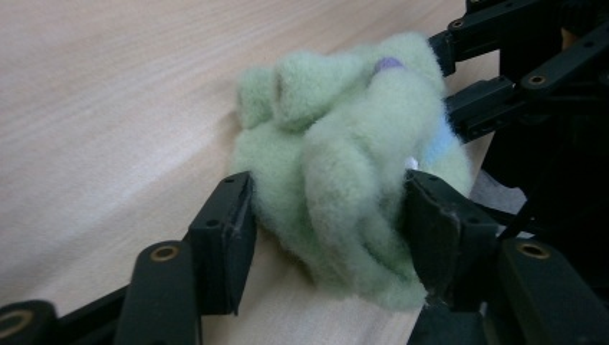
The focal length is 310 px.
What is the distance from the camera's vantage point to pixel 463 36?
159 millimetres

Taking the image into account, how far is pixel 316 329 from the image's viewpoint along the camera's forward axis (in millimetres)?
109

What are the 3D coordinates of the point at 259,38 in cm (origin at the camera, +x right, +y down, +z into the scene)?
(-2.1, -6.3, 14.6)

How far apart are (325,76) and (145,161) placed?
0.07m

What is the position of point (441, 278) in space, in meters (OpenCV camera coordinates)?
(0.032, 0.025, 0.073)

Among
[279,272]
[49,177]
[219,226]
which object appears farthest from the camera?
[279,272]

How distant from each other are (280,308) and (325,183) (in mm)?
49

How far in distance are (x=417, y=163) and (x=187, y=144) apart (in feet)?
0.26

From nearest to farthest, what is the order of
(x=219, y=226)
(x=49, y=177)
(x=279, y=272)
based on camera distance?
1. (x=219, y=226)
2. (x=49, y=177)
3. (x=279, y=272)

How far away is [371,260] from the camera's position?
98 mm

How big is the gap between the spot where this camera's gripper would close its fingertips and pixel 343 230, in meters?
0.02

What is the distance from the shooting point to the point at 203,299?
65mm

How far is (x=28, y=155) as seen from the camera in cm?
8.8

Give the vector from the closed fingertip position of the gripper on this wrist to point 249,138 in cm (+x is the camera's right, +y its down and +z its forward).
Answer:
(-3.0, -2.0, 0.3)

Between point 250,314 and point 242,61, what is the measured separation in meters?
0.10

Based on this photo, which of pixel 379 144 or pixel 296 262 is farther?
pixel 296 262

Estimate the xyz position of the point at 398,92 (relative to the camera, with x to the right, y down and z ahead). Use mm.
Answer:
(31, -26, 101)

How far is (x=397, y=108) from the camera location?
0.10m

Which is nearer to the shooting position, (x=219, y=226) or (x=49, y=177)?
(x=219, y=226)

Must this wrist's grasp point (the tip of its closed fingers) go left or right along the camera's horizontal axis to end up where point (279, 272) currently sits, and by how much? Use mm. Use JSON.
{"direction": "left", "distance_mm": 19}

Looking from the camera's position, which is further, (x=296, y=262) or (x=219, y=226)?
(x=296, y=262)

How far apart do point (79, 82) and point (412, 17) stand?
21.0cm

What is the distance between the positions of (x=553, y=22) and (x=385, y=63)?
112mm

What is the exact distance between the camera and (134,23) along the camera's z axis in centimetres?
11.9

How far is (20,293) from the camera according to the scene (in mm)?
77

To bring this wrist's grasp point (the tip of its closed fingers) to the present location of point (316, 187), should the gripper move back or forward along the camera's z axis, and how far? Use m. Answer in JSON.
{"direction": "back", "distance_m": 0.022}

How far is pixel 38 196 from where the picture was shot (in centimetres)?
8.6
